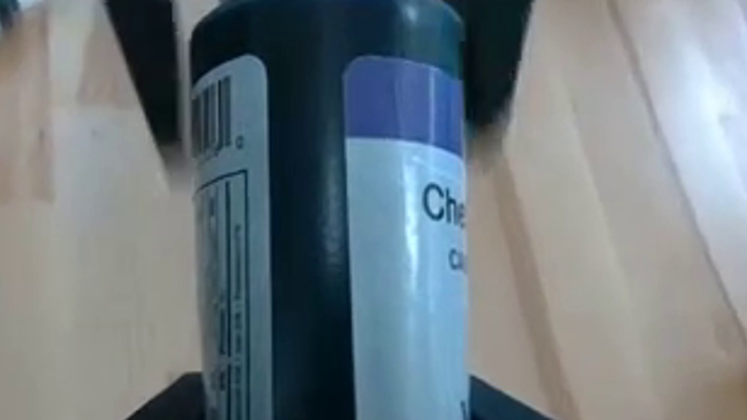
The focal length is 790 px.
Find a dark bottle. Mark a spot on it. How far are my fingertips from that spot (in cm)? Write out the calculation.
Where the fingertips would meet: pixel (340, 411), depth: about 10.9 cm
Dark bottle: pixel (331, 309), depth: about 7.9 cm
Ahead = object depth - fingertip depth = 7.9 - 10.9 = -3.0 cm
Right of the fingertips: about -0.4 cm
Down from the fingertips: about -1.5 cm
Straight-line distance = sqrt(ahead^2 + right^2 + down^2) = sqrt((-3.0)^2 + (-0.4)^2 + (-1.5)^2) = 3.4 cm
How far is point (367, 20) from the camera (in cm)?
8.1
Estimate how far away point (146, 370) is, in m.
0.322
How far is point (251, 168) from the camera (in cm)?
8.2
